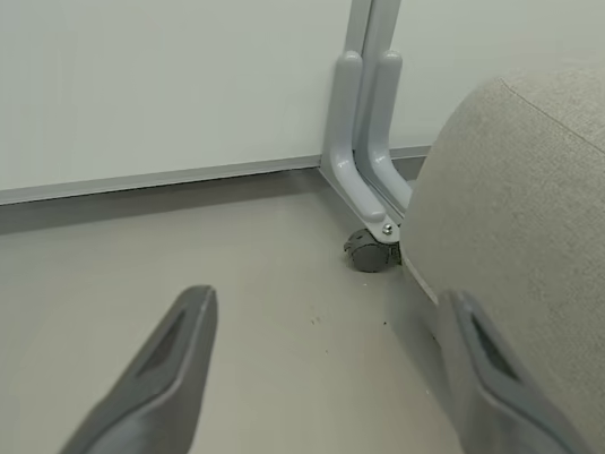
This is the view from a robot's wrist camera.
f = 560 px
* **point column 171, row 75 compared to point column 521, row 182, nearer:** Point column 521, row 182.
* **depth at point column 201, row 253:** 75 cm.
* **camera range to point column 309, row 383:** 60 cm.
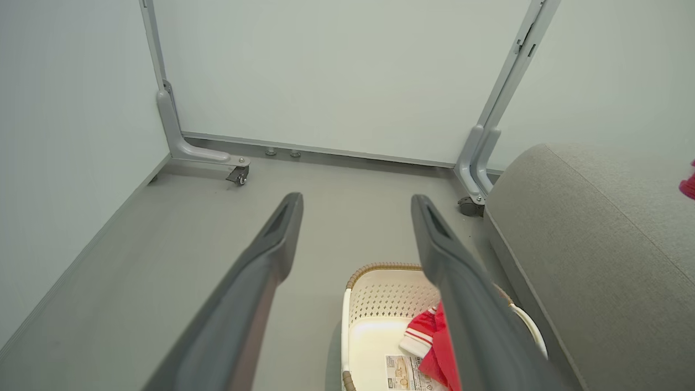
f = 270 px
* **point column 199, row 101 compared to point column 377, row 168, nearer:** Point column 199, row 101.
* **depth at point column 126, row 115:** 54 cm.
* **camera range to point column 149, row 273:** 56 cm.
